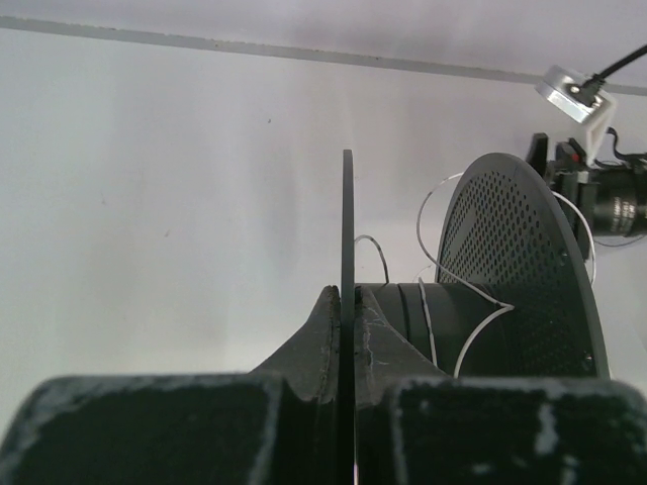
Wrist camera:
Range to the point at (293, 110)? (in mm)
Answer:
approximately 550 millimetres
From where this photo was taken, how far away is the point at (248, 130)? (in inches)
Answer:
approximately 20.8 inches
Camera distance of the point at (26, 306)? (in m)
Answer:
approximately 0.415 metres
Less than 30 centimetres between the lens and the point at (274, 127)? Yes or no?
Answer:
no
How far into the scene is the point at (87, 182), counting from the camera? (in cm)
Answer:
approximately 46.9 centimetres
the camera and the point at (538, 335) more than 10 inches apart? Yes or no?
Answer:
no
